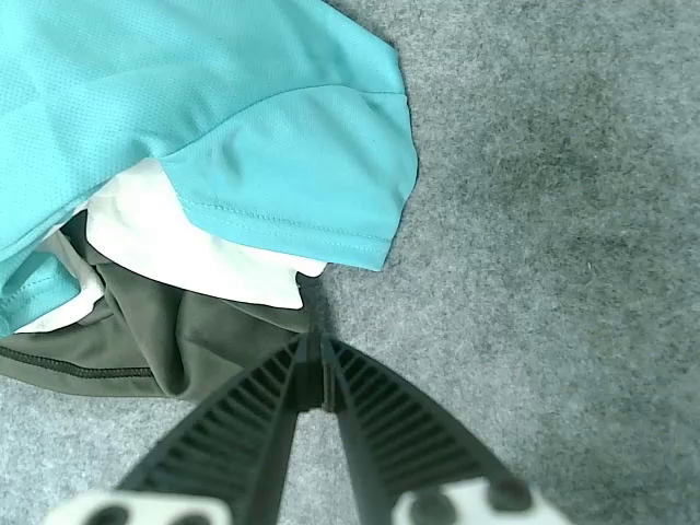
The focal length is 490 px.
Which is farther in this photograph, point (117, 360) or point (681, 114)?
point (117, 360)

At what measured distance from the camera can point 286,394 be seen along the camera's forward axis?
107 mm

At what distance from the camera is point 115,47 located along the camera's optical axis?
0.597 ft

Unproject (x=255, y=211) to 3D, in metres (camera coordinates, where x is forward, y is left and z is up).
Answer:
(0.223, 0.042, 0.023)

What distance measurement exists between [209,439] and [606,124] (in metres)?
0.24

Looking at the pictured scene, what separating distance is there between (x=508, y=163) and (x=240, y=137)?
139 mm

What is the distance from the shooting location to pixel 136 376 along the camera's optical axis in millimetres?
281

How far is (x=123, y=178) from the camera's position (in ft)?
0.72

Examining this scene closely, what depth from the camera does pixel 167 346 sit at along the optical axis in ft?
0.80

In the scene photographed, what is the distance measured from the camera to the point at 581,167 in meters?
0.25

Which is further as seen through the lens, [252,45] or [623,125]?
[623,125]

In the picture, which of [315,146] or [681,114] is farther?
[681,114]

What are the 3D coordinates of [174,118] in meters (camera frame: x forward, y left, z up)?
(0.181, 0.064, 0.053)

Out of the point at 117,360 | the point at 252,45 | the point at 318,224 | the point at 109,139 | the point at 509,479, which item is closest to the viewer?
the point at 509,479

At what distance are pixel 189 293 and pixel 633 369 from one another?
0.735ft

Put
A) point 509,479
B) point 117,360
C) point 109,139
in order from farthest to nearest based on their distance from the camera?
point 117,360
point 109,139
point 509,479

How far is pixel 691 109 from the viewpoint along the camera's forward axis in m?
0.24

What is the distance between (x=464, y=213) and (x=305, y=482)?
0.17 metres

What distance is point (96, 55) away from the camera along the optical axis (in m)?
0.18

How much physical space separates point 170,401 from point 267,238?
0.414 ft

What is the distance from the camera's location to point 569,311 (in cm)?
25.3

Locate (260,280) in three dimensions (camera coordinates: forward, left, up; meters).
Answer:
(0.242, 0.043, -0.009)

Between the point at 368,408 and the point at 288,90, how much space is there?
15.4 cm
